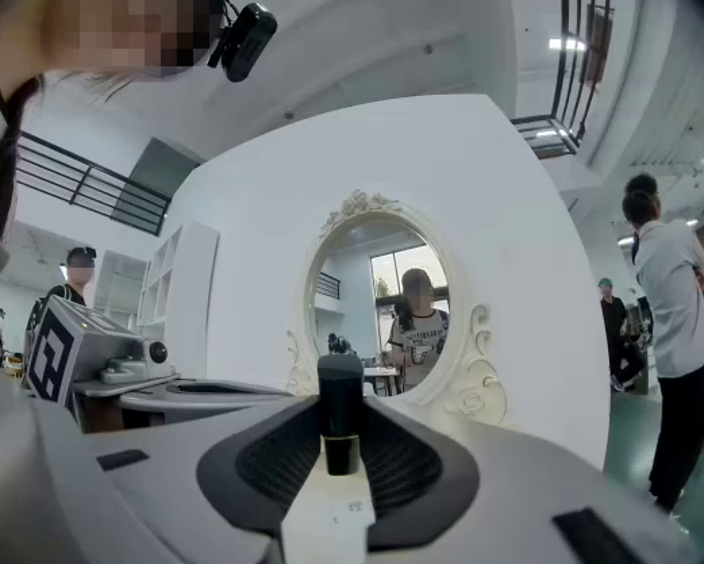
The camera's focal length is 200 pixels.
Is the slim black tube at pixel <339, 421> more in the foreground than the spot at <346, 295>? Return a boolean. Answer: true
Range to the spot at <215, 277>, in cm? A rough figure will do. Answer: 106cm
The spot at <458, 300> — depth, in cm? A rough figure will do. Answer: 45cm
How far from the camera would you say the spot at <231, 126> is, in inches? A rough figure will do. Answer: 115in
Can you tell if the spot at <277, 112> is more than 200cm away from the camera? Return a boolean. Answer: true
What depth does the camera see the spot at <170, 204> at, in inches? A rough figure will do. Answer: 92in
